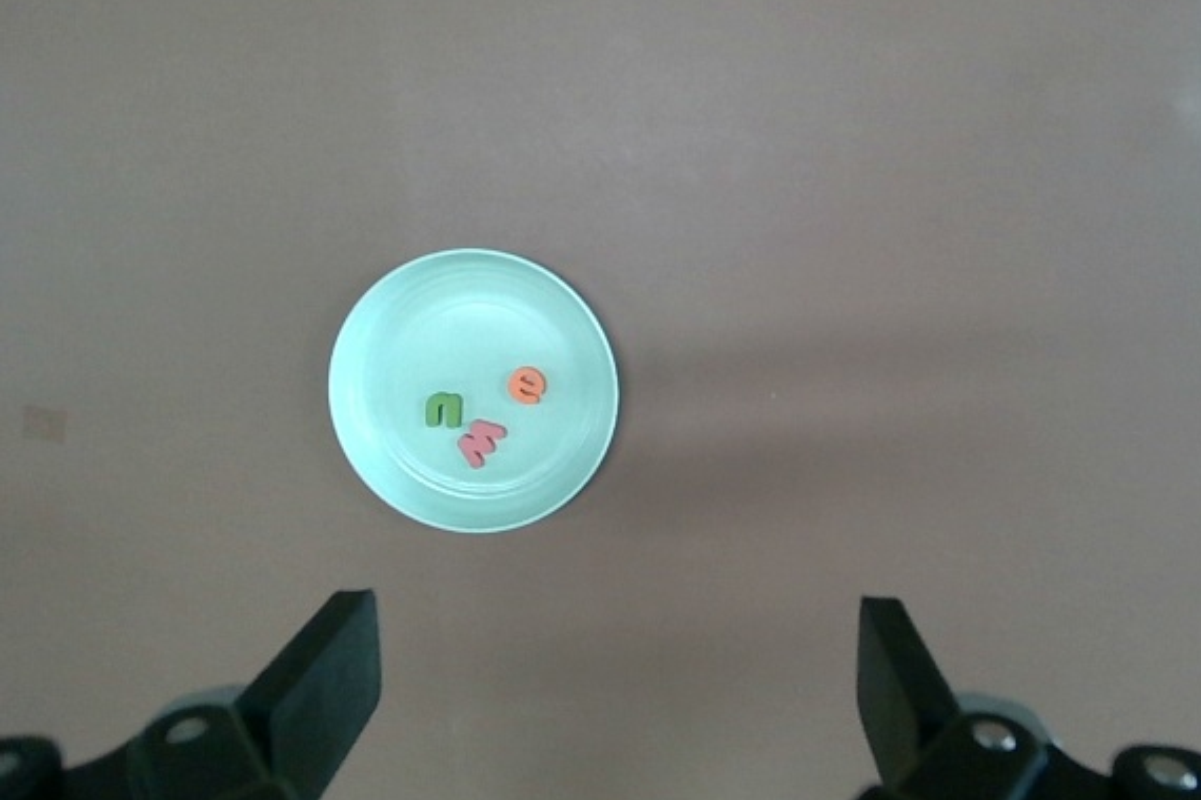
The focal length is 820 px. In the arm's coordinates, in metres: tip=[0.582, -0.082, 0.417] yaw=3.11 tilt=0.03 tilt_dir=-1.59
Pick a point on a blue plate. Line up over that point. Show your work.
Blue plate: pixel (470, 375)
Spot straight below the gripper: (659, 350)
Error right in the image ≈ -0.134 m
Error up in the image ≈ -0.016 m
Image right, in the arm's axes = (cos(yaw), sin(yaw)) = (cos(3.11), sin(3.11)) = (-1.000, 0.032)
Image up, in the arm's axes = (-sin(yaw), cos(yaw)) = (-0.032, -1.000)
Move = error right × image right + error up × image up = -0.134 × (-1.000, 0.032) + (-0.016) × (-0.032, -1.000) = (0.135, 0.012) m
Goal = tip + move = (0.582, -0.082) + (0.135, 0.012) = (0.717, -0.070) m
Length of the move = √(0.135² + 0.012²) = 0.136 m
Already lined up (within 0.02 m)? 0.136 ≥ 0.02, so no
